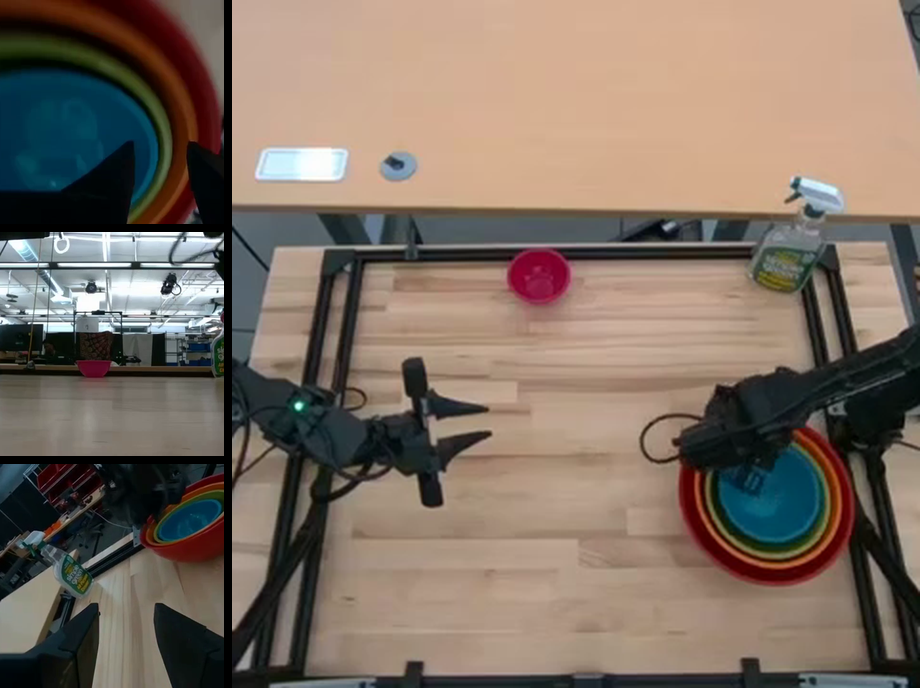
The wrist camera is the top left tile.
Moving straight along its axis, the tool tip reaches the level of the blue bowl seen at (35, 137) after 4.7 cm.
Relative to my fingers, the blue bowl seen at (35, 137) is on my left.
